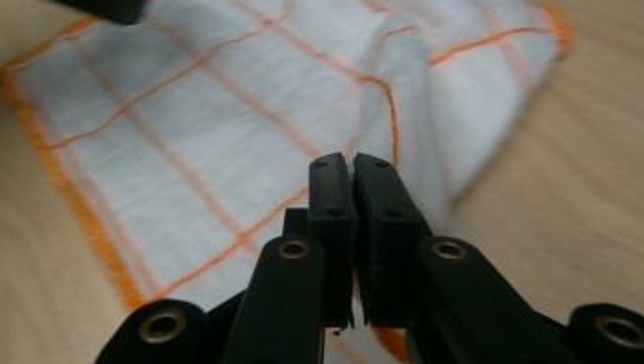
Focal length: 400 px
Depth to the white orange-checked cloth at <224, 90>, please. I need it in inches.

7.6 in

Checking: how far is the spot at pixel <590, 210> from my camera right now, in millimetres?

141 mm

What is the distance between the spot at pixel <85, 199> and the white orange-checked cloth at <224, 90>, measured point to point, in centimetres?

8.0 cm

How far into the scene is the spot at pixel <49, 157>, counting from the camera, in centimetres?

18.2 cm

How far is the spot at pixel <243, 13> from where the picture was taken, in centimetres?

22.6 cm

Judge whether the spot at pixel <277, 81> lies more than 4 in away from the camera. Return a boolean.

True

